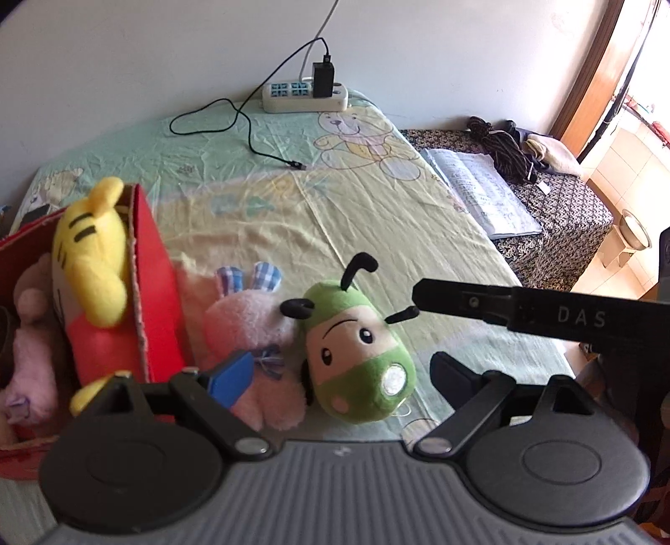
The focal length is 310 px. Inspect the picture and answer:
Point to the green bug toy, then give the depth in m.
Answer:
[360,361], 0.209 m

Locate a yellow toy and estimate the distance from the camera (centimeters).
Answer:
[90, 256], 14.0 centimeters

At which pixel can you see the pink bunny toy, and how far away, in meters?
(251, 331), 0.219 meters

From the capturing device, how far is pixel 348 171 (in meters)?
0.443

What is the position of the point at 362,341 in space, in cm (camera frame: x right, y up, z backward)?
(1.3, -4.5, -21.8)

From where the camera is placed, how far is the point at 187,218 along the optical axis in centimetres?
35.6

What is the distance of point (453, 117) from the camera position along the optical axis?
31.56 inches

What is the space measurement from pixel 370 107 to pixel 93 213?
56.7cm

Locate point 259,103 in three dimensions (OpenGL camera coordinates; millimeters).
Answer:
(-172, 352, -543)

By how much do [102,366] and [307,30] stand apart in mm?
643

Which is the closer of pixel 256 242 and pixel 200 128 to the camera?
pixel 256 242

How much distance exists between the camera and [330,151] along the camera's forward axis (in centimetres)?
46.8

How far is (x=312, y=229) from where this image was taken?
0.369 m

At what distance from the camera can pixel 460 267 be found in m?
0.368

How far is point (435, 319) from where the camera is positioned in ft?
1.050

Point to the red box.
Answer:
[155, 285]

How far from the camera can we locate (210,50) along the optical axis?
430mm

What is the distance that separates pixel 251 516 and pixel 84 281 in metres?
0.161

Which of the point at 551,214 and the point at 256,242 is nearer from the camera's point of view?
the point at 256,242

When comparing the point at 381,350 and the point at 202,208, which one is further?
the point at 202,208

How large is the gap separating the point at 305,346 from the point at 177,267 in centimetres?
18.0

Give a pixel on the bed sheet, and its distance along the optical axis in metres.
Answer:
[377,227], 0.385 metres
